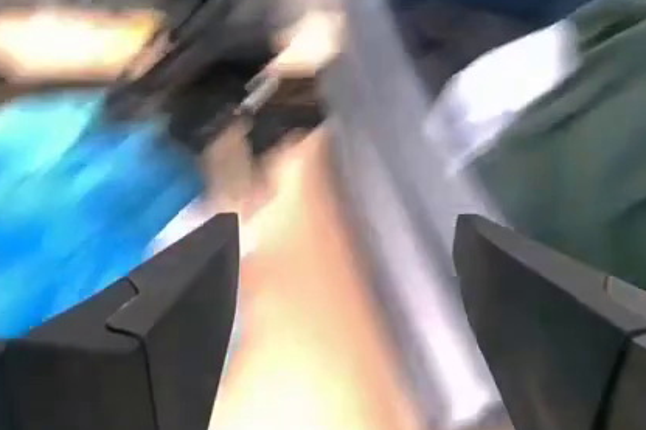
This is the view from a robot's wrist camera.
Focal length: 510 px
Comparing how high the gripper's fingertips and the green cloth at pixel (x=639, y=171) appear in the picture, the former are lower.
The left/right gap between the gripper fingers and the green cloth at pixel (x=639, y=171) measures 0.15 meters to the right.
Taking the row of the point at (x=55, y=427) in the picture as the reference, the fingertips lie above it.
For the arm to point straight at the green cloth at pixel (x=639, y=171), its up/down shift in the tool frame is 0.03 meters down.
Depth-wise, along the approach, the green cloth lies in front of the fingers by 0.12 meters.
